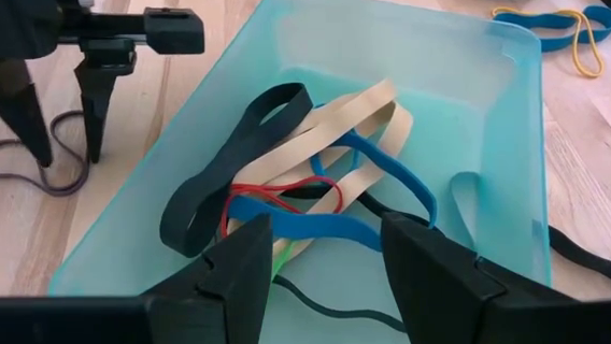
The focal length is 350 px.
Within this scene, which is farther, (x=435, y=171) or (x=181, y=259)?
(x=435, y=171)

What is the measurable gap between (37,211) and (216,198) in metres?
0.124

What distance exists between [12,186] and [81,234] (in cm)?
6.3

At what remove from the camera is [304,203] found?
219 mm

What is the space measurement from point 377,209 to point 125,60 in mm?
183

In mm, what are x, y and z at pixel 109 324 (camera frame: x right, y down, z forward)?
(-20, 16, 35)

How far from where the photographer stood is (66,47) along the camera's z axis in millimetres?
293

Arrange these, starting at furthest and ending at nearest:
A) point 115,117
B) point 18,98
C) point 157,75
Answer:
1. point 157,75
2. point 115,117
3. point 18,98

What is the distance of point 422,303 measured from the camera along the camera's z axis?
82mm

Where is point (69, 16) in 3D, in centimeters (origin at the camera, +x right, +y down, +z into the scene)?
(-13.3, -8.8, 18.8)

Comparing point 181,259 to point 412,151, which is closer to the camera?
point 181,259

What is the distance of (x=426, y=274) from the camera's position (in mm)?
79

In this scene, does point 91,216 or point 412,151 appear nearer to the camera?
point 91,216

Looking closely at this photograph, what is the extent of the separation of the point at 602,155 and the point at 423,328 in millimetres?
299

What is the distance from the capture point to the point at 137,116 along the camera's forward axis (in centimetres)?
26.0

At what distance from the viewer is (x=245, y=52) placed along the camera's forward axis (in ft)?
0.842

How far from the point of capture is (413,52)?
28.1 cm

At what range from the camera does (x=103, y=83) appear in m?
0.207

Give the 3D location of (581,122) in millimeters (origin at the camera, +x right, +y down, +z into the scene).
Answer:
(237, -43, 305)

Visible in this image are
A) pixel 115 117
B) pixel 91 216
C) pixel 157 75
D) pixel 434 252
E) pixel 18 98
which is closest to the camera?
pixel 434 252

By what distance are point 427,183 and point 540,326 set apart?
0.212m

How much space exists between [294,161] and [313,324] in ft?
0.302

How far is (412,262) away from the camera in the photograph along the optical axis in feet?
0.281
